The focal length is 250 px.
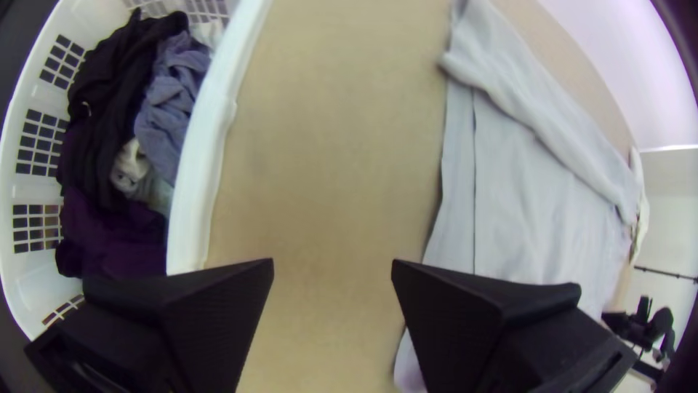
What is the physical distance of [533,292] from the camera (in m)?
0.046

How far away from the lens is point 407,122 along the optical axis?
0.163 m

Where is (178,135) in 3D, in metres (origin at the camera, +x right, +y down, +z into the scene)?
(-0.174, -0.075, 0.240)

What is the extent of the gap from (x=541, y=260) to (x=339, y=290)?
223 millimetres

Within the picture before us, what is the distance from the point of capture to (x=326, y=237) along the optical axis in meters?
0.156

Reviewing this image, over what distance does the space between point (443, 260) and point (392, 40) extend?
0.564 ft

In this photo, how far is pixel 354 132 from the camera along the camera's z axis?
6.21 inches

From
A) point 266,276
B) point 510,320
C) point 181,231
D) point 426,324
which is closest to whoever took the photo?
point 510,320

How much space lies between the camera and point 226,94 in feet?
0.439

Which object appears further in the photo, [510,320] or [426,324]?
[426,324]

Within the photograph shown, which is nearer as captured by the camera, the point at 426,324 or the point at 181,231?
the point at 426,324

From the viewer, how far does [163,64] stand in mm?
231

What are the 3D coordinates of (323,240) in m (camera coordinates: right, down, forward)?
(-0.005, 0.025, 0.156)

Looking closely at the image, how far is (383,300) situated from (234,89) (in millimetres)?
173

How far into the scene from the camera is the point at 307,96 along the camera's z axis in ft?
0.500

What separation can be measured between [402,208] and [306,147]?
0.075m

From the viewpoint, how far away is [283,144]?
5.93 inches
